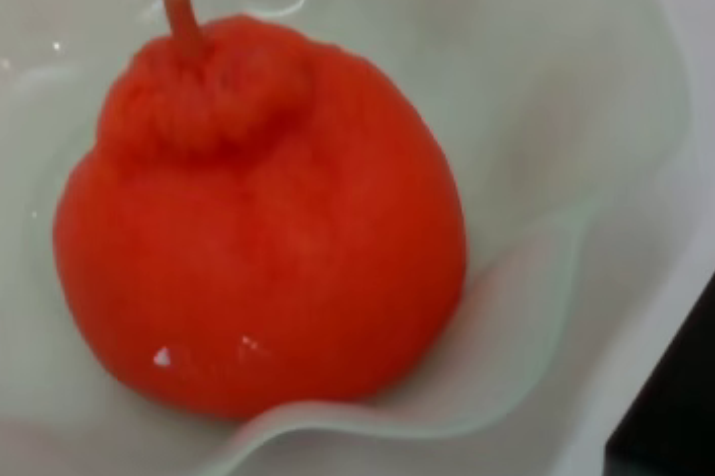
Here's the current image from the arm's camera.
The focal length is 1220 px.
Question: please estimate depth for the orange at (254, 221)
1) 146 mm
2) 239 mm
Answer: 2)

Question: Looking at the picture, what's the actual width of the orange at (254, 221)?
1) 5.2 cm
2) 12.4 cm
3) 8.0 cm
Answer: 3)

